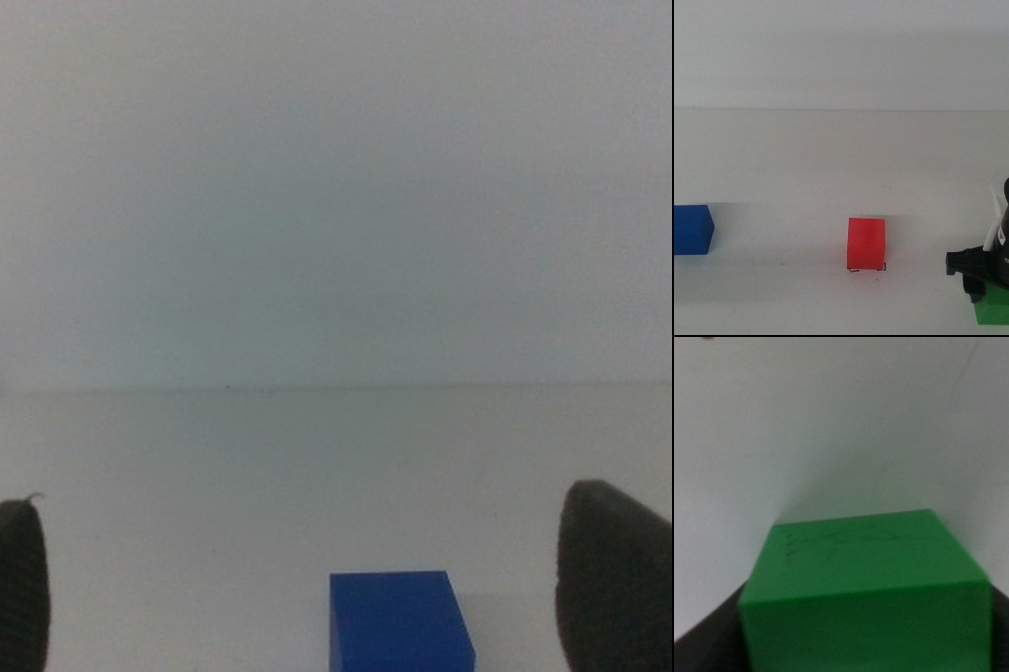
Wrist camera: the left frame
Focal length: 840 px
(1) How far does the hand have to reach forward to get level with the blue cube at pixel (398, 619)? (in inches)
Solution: 6.9 in
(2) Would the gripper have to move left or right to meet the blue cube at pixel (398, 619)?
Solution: Right
